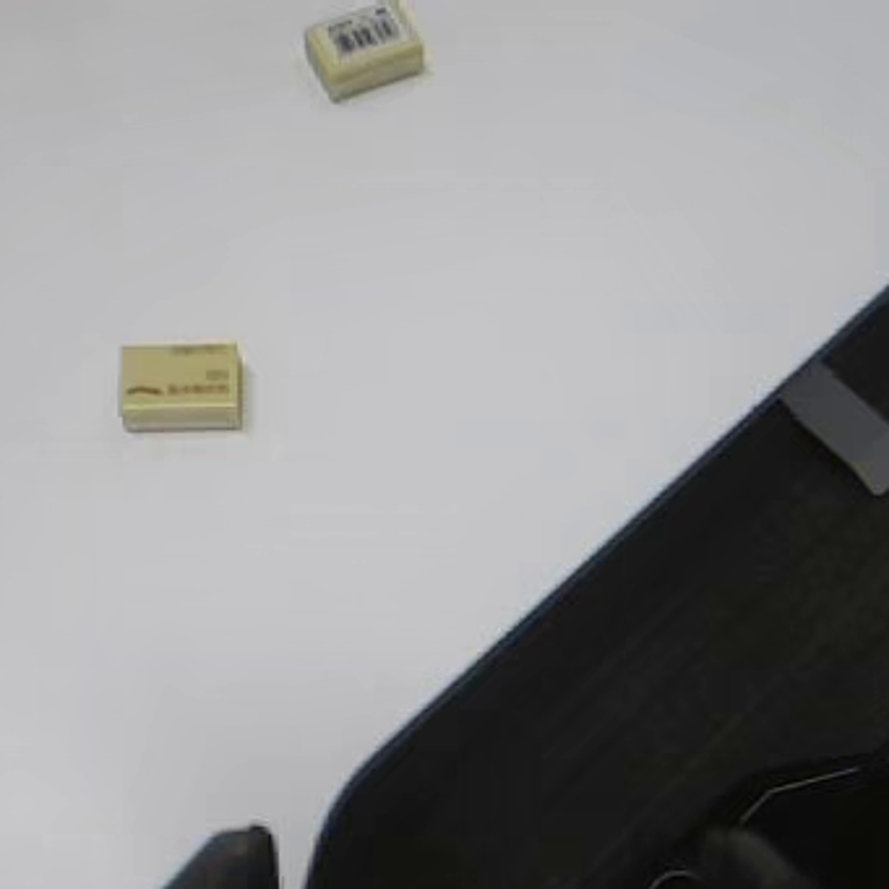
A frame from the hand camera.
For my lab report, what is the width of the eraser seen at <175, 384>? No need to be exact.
From the image, the width of the eraser seen at <175, 384> is estimated at 0.03 metres.
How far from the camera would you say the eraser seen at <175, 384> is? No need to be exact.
The distance between the lens and the eraser seen at <175, 384> is 0.35 metres.
